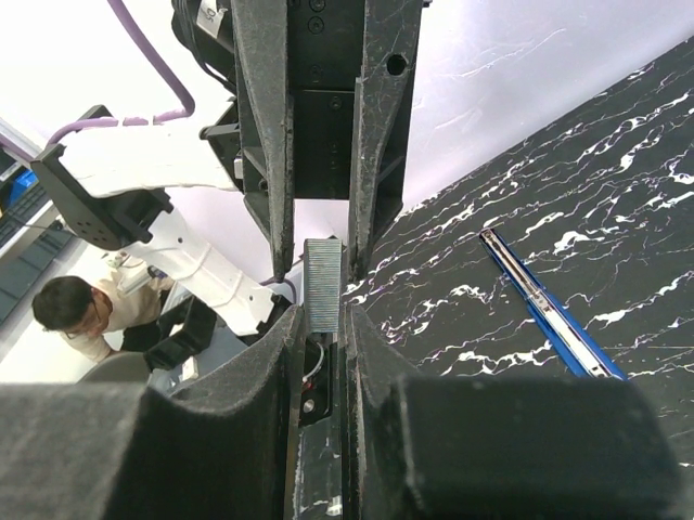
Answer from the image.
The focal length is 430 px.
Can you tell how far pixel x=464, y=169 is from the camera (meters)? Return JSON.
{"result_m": 0.786}
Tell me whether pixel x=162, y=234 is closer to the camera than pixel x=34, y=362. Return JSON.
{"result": true}
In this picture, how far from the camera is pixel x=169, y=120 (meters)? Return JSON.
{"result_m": 0.351}
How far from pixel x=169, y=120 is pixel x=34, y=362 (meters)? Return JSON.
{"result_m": 1.521}
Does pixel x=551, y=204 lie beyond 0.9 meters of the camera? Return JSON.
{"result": false}
